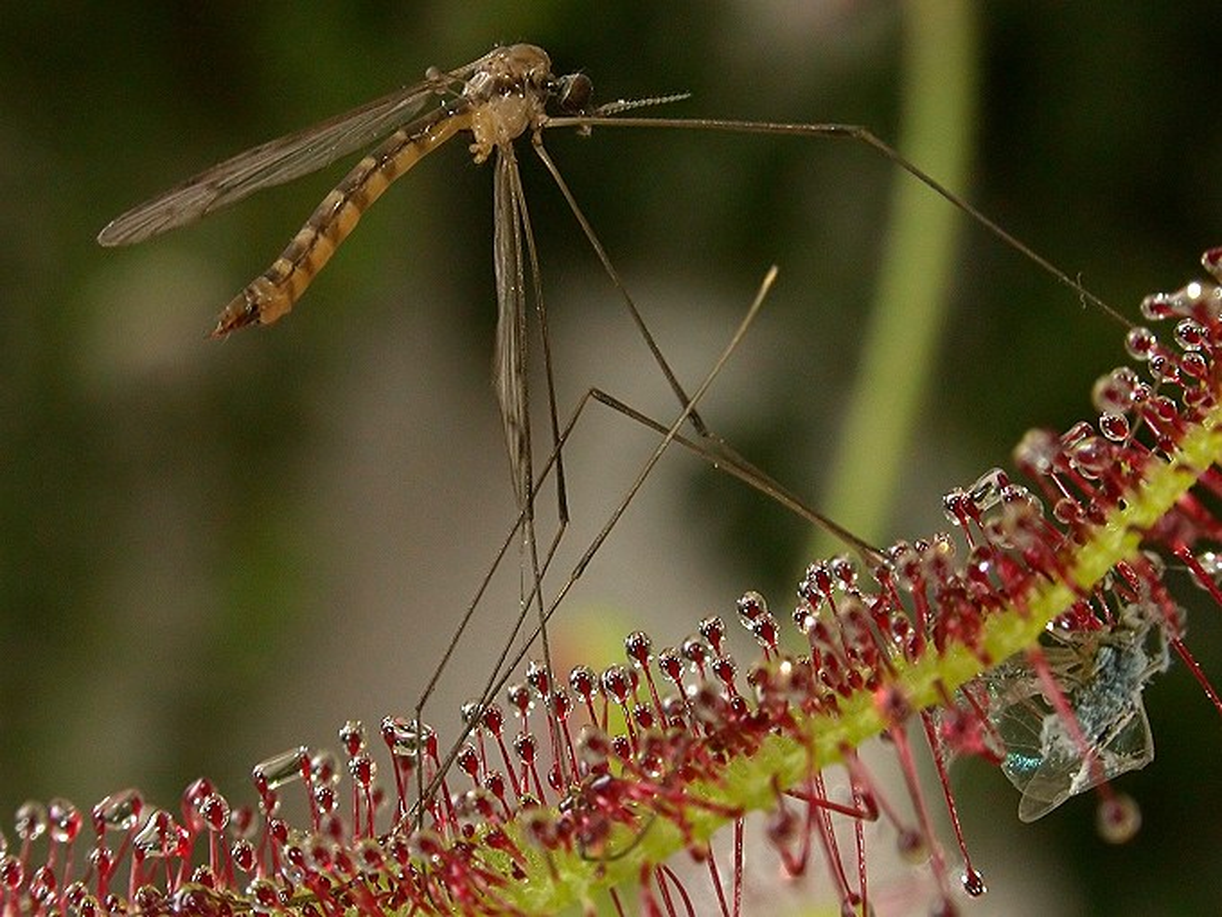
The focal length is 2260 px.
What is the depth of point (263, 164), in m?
0.053
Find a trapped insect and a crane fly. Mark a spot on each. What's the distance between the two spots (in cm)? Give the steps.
Trapped insect: pixel (1093, 703), depth ≈ 3.7 cm
Crane fly: pixel (493, 132), depth ≈ 5.4 cm
Gap across the image ≈ 1.6 cm
Depth gap = 5.4 - 3.7 = 1.7 cm
Straight-line distance = √(gap across the image² + depth gap²) = √(1.6² + 1.7²) = 2.3 cm
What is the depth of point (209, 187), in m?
0.052
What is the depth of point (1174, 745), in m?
0.060
